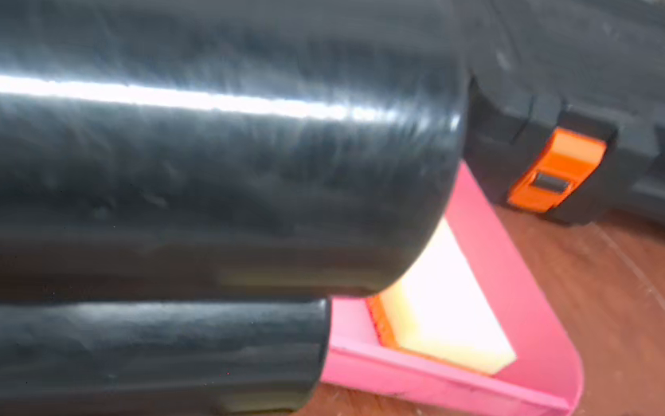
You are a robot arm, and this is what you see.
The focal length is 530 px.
Q: Guess how far pixel (131, 162) is from the lens. Use a full sentence.
A: Pixel (131, 162) sits 0.08m from the camera.
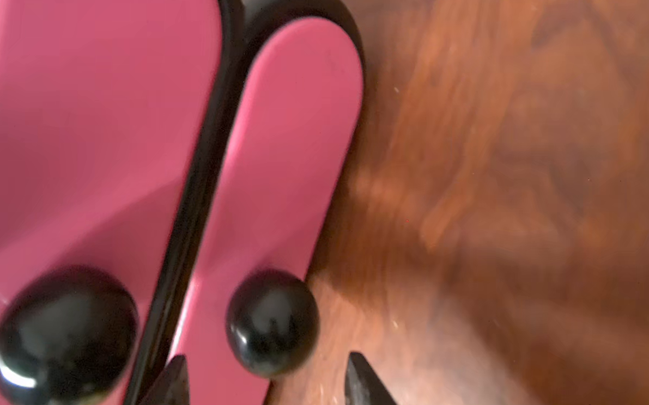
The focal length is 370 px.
Q: Guess how far pixel (63, 293) is from the lens. Use a full sentence.
A: Pixel (63, 293) sits 0.07m from the camera.
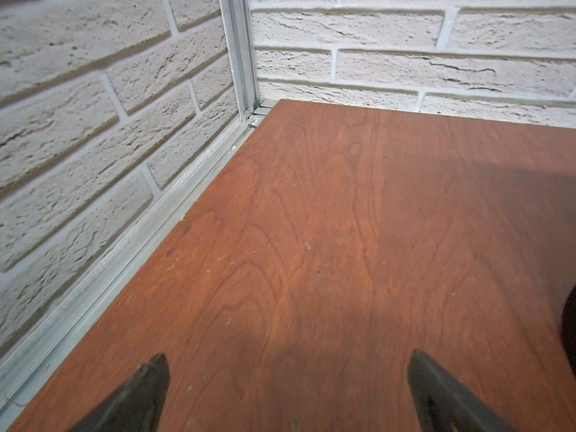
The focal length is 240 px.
Q: Guess how far pixel (193, 338) is from the lens. Use a full sentence.
A: Pixel (193, 338) sits 0.17m from the camera.
